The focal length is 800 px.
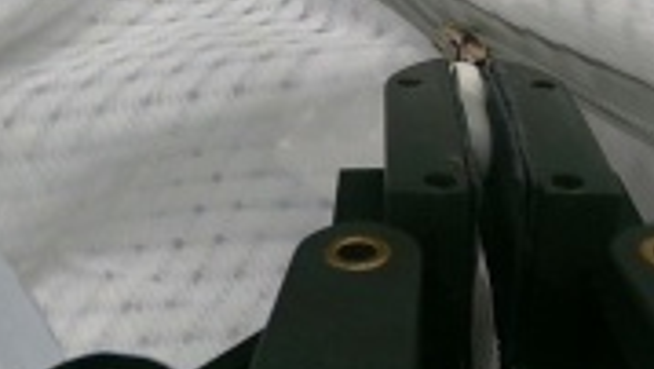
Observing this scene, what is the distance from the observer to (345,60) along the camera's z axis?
14.6cm

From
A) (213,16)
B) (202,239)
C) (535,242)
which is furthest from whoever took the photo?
(213,16)

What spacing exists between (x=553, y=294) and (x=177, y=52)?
0.319ft

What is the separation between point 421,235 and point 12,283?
12.5cm

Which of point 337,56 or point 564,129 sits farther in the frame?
point 337,56

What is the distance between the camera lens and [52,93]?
0.486ft

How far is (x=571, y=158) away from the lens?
0.08 meters

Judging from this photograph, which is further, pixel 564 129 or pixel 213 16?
pixel 213 16

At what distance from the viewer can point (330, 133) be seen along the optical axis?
140mm

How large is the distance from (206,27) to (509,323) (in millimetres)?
100

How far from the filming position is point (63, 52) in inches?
6.32

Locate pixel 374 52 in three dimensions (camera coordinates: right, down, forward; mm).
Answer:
(9, -25, 147)

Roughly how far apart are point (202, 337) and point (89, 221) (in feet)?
0.10

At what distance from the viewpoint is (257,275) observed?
127mm

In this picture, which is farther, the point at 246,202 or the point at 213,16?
the point at 213,16

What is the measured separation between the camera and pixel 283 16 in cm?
15.9

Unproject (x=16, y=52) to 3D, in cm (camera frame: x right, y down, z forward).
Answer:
(-6.2, -2.7, 16.3)

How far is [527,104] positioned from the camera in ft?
0.30

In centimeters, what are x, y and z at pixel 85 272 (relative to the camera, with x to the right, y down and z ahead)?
(-3.9, 1.4, 13.8)

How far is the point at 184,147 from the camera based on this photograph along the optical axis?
13.9cm

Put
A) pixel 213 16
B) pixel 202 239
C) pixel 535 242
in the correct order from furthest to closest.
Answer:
pixel 213 16, pixel 202 239, pixel 535 242

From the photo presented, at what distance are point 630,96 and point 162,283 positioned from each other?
78 millimetres
